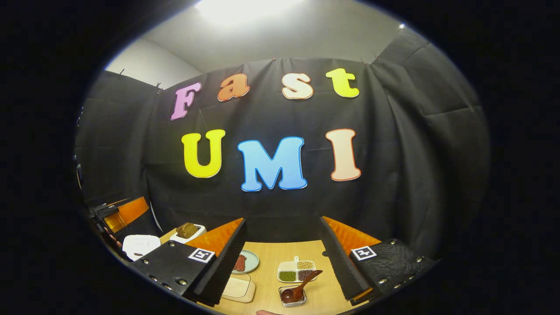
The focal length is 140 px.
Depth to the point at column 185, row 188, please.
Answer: 71.2 cm
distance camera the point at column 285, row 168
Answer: 71.9 cm
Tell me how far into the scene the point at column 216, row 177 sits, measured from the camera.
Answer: 73.3 cm
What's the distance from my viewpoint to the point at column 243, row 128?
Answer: 74.0 cm
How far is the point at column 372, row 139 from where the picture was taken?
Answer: 67.1 cm
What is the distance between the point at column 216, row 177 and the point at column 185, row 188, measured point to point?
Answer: 24.7 cm
